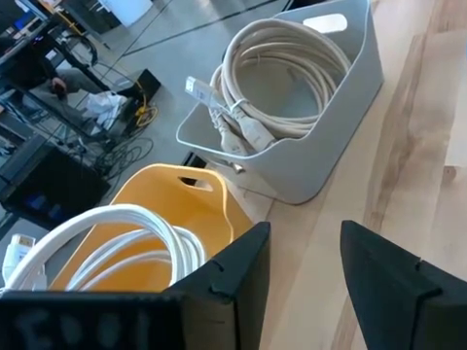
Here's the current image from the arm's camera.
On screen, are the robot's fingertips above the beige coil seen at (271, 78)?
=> no
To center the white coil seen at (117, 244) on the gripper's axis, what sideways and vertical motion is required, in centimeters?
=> 15.3 centimeters left, 9.8 centimeters down
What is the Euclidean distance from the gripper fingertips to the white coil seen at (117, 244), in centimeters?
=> 23.6 centimeters
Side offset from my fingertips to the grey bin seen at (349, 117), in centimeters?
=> 6.1 centimeters right
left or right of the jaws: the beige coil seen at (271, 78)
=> left
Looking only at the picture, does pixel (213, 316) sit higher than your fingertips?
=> no
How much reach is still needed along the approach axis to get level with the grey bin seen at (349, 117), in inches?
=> 8.1 inches
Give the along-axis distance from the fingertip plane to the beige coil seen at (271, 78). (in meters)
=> 0.280 meters
